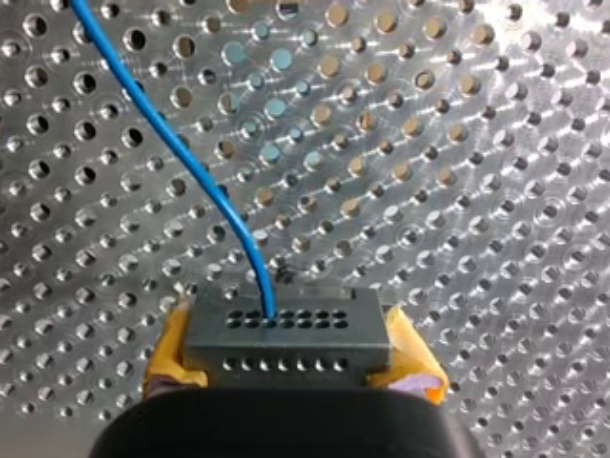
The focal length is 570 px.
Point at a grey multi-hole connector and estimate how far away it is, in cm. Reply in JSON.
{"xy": [319, 348], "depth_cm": 12.1}
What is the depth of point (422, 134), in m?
0.251
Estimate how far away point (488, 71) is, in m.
0.241
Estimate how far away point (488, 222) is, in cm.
26.7
